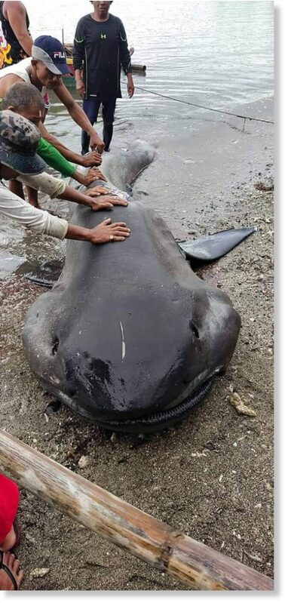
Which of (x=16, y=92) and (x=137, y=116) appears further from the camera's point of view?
(x=137, y=116)

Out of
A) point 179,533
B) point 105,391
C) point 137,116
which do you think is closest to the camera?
point 179,533

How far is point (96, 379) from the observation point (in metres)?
2.67

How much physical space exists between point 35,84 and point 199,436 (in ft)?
12.4

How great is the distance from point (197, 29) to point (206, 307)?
79.7 feet

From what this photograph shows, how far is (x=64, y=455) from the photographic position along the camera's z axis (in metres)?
3.06

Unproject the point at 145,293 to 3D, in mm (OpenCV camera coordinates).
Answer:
(20, -50, 2895)

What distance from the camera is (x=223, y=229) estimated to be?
19.6 ft

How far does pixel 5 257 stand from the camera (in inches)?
218

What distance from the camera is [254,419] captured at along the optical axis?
3217 millimetres

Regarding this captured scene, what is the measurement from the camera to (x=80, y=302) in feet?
10.0

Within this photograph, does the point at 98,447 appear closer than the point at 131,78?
Yes

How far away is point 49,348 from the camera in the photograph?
312cm

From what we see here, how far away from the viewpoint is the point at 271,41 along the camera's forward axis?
18.9m

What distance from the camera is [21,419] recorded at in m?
3.37

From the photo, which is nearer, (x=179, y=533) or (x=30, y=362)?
(x=179, y=533)

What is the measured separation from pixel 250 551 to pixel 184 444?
0.75 metres

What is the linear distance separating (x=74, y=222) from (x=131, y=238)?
893mm

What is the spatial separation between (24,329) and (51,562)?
1.57 meters

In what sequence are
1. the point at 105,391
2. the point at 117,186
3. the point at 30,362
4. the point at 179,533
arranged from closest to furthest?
1. the point at 179,533
2. the point at 105,391
3. the point at 30,362
4. the point at 117,186

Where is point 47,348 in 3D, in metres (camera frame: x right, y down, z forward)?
(-0.62, 0.30, 3.13)

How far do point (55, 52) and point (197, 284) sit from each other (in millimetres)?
2779

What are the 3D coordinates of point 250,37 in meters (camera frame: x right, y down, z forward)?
(4.58, -11.18, 20.50)
